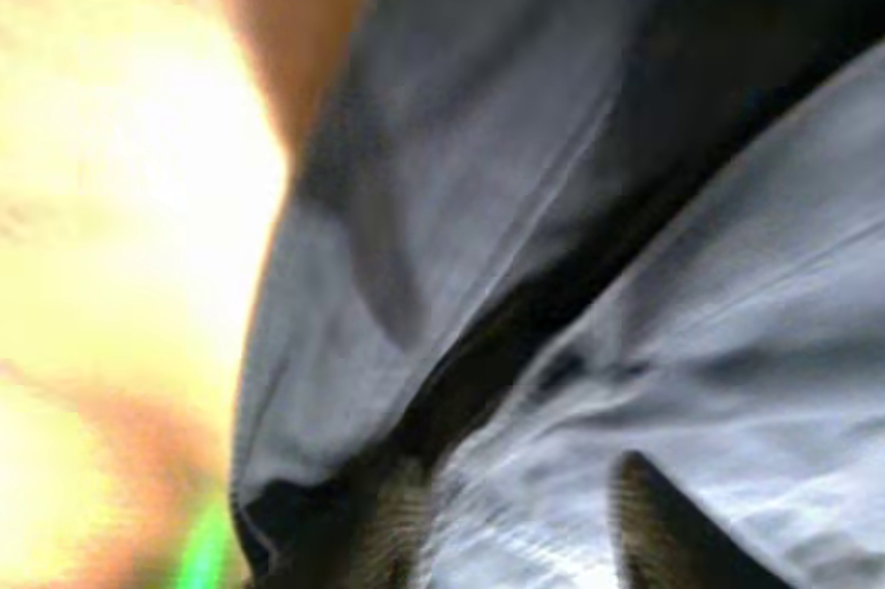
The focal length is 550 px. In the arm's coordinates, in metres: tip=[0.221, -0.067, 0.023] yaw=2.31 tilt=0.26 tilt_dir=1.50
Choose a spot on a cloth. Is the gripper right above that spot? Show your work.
Cloth: pixel (778, 294)
Where the gripper would land: (482, 331)
Gap right in the image ~ 0.074 m
Gap up in the image ~ 0.001 m
Image right, in the arm's axes = (cos(yaw), sin(yaw)) = (cos(2.31), sin(2.31)) = (-0.674, 0.739)
Image up, in the arm's axes = (-sin(yaw), cos(yaw)) = (-0.739, -0.674)
Move = gap right * image right + gap up * image up = 0.074 * (-0.674, 0.739) + 0.001 * (-0.739, -0.674) = (-0.051, 0.054) m
Target = tip + move = (0.221, -0.067) + (-0.051, 0.054) = (0.170, -0.013) m
Length of the move = sqrt((-0.051)**2 + 0.054**2) = 0.074 m
Lined up (within 0.02 m)? 0.074 >= 0.02, so no
